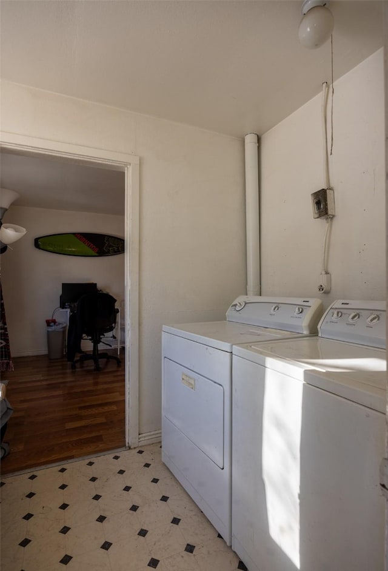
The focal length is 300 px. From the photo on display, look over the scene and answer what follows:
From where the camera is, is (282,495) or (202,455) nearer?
(282,495)

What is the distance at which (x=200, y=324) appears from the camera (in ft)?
6.10

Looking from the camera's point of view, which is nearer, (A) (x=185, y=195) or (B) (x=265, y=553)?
(B) (x=265, y=553)

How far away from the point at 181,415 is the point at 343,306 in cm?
101

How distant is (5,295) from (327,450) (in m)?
4.99

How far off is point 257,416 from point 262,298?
3.28ft

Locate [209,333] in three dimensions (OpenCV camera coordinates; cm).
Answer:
(8, 25, 153)

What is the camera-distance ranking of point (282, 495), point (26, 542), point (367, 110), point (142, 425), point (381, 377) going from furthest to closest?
point (142, 425) → point (367, 110) → point (26, 542) → point (282, 495) → point (381, 377)

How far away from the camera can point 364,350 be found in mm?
1135

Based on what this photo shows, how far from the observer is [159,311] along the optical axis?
7.09 ft

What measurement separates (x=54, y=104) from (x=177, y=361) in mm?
1760

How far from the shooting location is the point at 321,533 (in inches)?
31.9

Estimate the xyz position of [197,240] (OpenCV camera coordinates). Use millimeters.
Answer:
(30, -351, 2301)

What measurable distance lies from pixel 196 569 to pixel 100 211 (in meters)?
4.78

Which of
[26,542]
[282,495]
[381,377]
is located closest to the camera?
[381,377]

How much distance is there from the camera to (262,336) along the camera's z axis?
1.45m

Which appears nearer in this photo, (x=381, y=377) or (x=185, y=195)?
(x=381, y=377)

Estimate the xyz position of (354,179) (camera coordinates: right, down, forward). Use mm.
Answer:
(896, -591, 1660)

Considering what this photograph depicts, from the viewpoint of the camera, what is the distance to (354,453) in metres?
0.73

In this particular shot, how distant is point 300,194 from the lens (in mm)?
2039

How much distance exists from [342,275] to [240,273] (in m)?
0.87

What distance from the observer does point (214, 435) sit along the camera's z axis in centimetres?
132

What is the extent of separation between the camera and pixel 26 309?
4.72 metres
